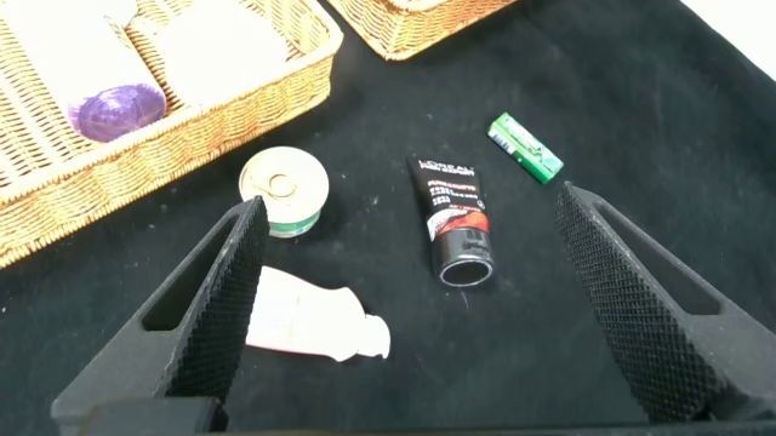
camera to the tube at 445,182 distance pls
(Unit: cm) 34.7 cm.
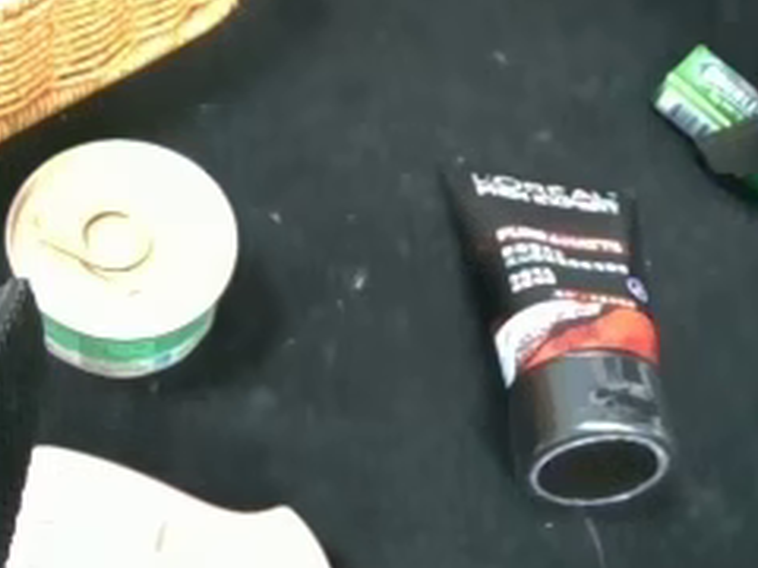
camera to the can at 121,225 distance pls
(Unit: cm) 29.7 cm.
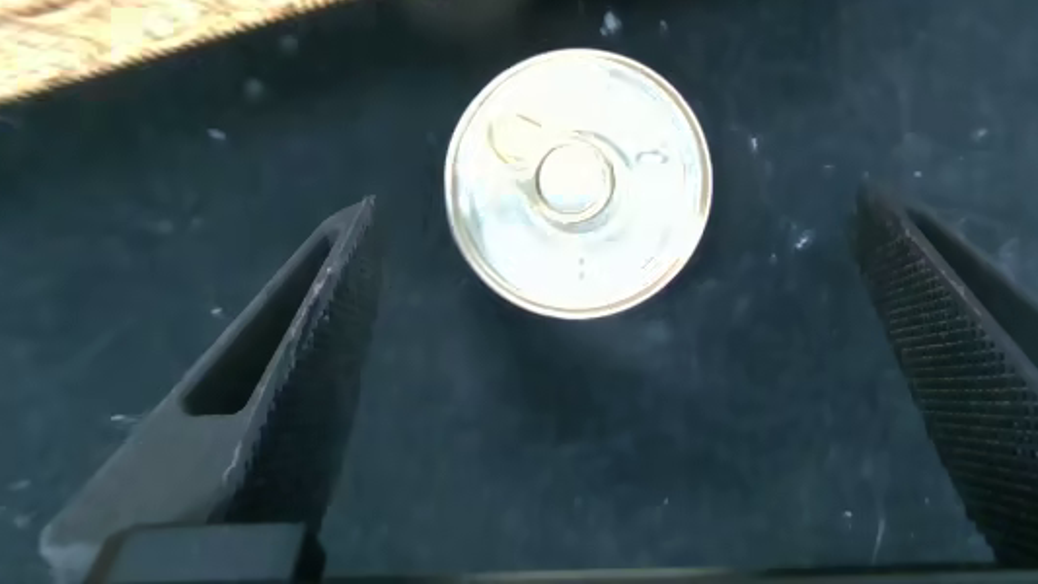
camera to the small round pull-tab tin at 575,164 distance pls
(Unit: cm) 15.3 cm.
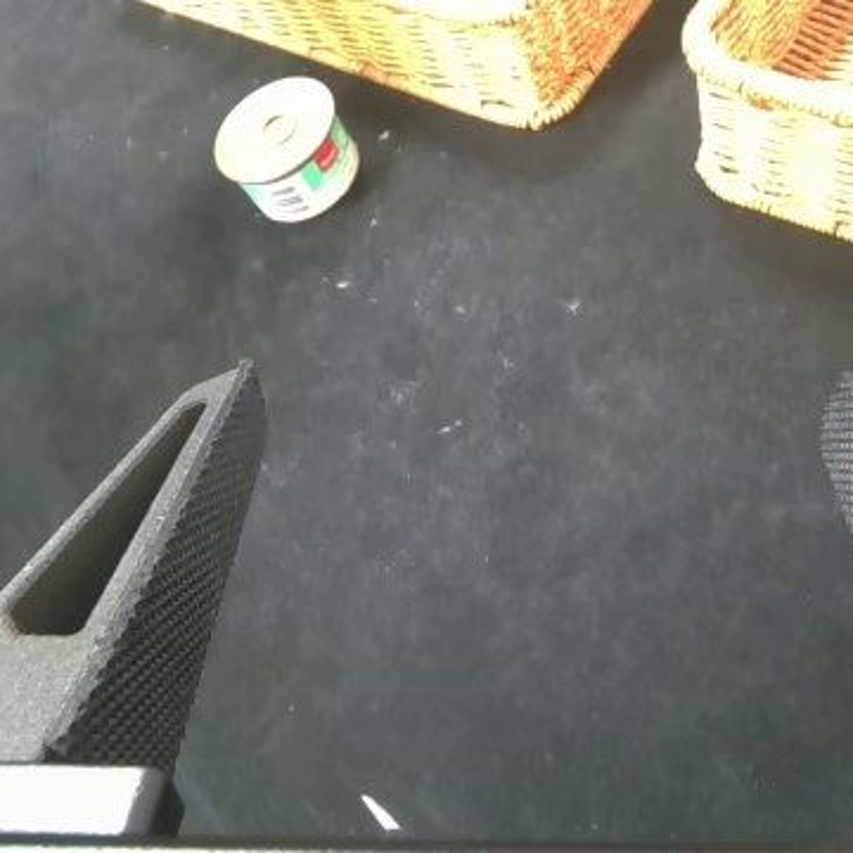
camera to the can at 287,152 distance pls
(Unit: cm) 37.4 cm.
